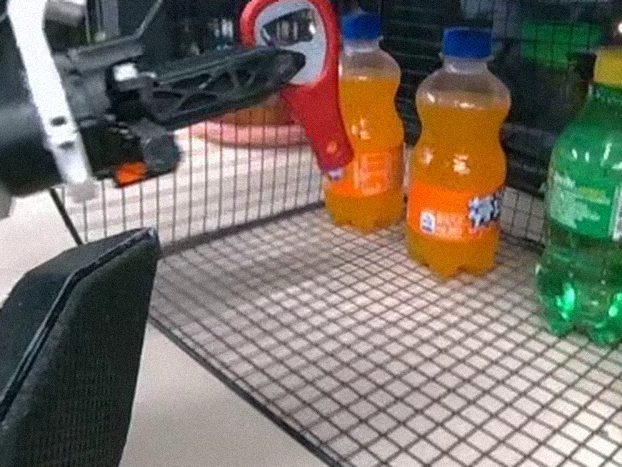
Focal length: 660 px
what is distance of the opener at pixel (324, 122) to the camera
Roughly 34.8 centimeters from the viewpoint.
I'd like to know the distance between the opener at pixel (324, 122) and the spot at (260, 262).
About 13.5 centimeters, straight-line.
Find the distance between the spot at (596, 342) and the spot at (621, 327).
Roughly 1.7 centimeters.
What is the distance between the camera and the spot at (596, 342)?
Approximately 36.7 centimeters.
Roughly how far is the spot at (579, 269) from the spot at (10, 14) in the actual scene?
Approximately 29.4 centimeters.
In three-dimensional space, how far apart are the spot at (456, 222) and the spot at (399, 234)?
Roughly 9.0 centimeters in a straight line.
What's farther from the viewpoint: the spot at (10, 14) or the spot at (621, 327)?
I'd go with the spot at (621, 327).
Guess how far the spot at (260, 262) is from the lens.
45.0 centimeters from the camera.
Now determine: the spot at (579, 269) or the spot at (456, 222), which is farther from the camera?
The spot at (456, 222) is the more distant one.
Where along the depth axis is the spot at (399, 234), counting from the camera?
Its depth is about 49.5 centimeters.
